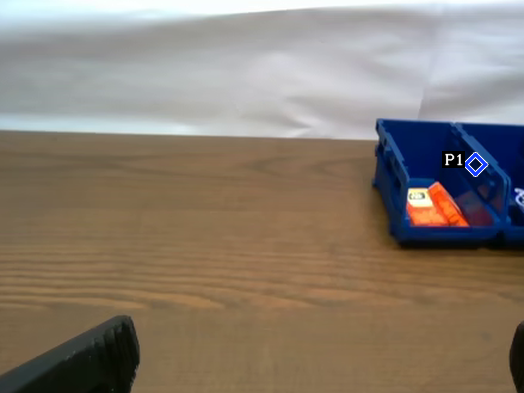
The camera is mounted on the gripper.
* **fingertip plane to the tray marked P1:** 0.324m
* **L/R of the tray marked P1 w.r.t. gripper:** right
